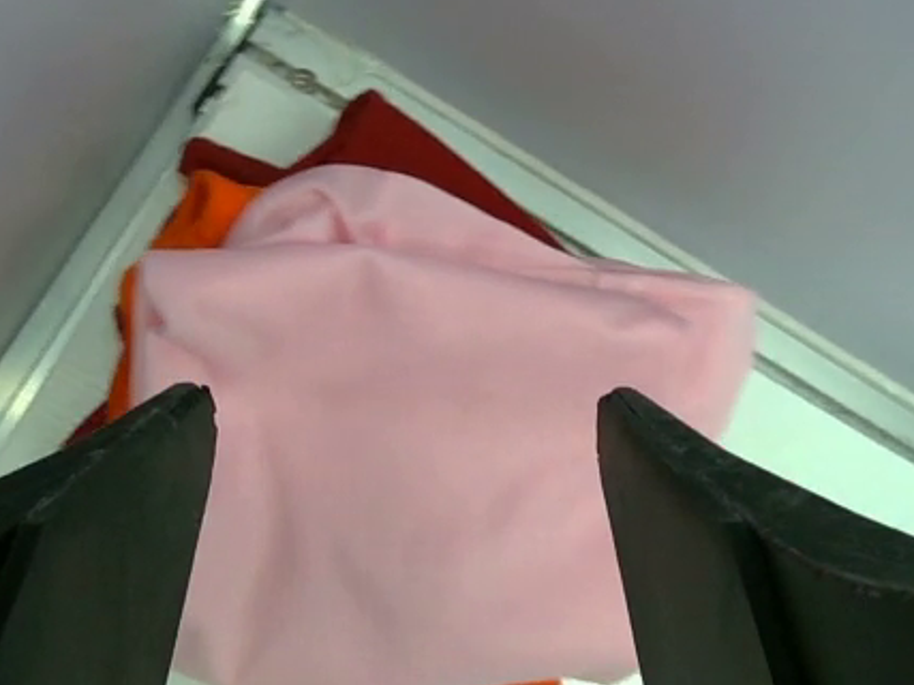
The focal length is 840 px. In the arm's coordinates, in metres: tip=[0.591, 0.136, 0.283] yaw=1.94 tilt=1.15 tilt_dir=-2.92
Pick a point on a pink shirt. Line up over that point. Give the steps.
Pink shirt: pixel (435, 463)
Where the gripper would land: (283, 455)
Error right in the picture ≈ 0.057 m
Error up in the picture ≈ -0.003 m
Picture right, in the arm's axes = (cos(yaw), sin(yaw)) = (cos(1.94), sin(1.94)) = (-0.361, 0.933)
Picture up, in the arm's axes = (-sin(yaw), cos(yaw)) = (-0.933, -0.361)
Move = error right × picture right + error up × picture up = 0.057 × (-0.361, 0.933) + (-0.003) × (-0.933, -0.361) = (-0.018, 0.054) m
New position = tip + move = (0.591, 0.136) + (-0.018, 0.054) = (0.573, 0.190) m
Distance to move = √((-0.018)² + 0.054²) = 0.057 m
Lined up already (within 0.02 m)? 0.057 ≥ 0.02, so no
